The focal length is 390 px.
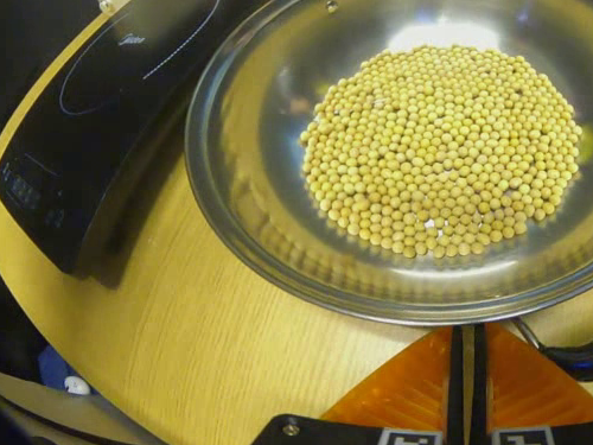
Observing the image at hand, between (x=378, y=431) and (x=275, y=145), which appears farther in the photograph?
(x=275, y=145)

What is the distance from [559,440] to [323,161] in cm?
19.2

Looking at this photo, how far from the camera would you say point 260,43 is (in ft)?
0.705

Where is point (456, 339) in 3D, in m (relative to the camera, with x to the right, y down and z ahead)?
(0.053, 0.050, 0.124)

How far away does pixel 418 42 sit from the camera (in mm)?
226

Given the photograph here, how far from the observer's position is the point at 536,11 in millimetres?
170

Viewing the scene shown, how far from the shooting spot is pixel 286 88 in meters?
0.229

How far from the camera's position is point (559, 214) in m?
0.154

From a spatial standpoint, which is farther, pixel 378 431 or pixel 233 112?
pixel 233 112

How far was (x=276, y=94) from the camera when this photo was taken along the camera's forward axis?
0.742 feet

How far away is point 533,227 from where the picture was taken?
0.161 meters

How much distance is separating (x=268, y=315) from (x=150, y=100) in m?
0.184

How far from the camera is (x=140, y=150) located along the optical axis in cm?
24.8

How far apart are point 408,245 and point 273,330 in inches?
3.72

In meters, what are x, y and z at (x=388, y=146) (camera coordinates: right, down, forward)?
(0.051, -0.049, 0.208)

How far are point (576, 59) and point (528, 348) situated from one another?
19.1 centimetres

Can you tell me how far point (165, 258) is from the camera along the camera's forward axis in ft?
0.844

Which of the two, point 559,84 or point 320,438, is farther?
point 559,84

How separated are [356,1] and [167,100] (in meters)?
0.153

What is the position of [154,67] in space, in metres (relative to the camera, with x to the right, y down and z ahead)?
(-0.130, -0.129, 0.277)

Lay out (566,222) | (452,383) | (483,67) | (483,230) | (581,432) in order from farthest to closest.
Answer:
(483,67), (483,230), (566,222), (452,383), (581,432)

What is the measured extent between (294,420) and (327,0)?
0.253 meters

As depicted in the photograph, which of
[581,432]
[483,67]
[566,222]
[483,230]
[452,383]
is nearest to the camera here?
[581,432]
